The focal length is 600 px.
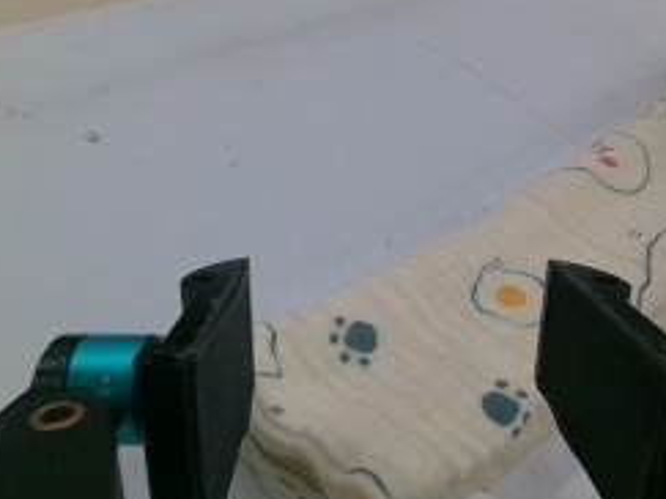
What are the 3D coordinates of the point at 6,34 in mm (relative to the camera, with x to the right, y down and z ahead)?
(-153, -101, 285)

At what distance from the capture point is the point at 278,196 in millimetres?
240

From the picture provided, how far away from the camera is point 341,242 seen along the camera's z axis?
0.228 meters

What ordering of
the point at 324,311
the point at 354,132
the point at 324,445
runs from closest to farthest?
the point at 324,445 < the point at 324,311 < the point at 354,132

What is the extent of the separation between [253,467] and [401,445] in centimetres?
4.5

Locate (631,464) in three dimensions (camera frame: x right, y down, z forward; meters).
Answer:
(0.038, 0.027, 0.074)

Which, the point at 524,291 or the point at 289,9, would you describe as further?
the point at 289,9

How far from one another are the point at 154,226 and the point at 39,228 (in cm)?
3.9

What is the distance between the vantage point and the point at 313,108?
28.2 centimetres

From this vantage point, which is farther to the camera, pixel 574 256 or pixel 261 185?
pixel 261 185

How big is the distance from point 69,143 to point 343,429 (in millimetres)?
169

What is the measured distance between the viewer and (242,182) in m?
0.242

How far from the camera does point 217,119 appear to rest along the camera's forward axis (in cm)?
26.6

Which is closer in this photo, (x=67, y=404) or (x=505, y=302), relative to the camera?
(x=67, y=404)

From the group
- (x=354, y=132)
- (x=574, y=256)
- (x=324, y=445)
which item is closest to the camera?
(x=324, y=445)

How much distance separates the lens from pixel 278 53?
12.18 inches

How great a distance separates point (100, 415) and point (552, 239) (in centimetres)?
18.3

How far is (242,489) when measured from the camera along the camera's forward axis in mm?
161

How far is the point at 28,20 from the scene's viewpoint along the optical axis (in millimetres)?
298

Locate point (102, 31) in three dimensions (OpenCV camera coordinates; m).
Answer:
(-0.113, -0.107, 0.299)

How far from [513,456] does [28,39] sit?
277 millimetres

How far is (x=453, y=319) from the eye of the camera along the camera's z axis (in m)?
0.186

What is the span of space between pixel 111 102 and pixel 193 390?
22.2 cm
